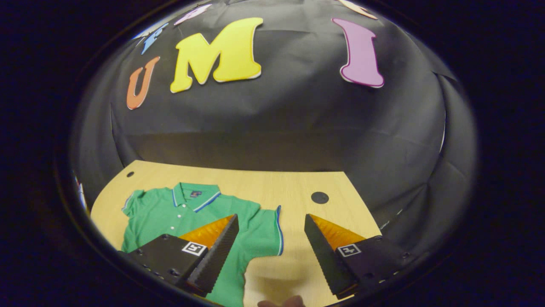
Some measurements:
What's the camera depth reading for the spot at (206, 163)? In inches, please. 19.2 inches.
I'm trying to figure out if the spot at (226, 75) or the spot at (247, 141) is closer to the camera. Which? The spot at (226, 75).
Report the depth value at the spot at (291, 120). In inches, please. 14.4 inches.
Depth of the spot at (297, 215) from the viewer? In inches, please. 12.1 inches.
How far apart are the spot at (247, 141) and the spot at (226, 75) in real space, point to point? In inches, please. 9.6 inches.
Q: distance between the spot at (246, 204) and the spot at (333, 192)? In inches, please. 10.4 inches.
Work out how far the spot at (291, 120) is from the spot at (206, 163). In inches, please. 14.5 inches.
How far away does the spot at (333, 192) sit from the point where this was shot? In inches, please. 14.8 inches.
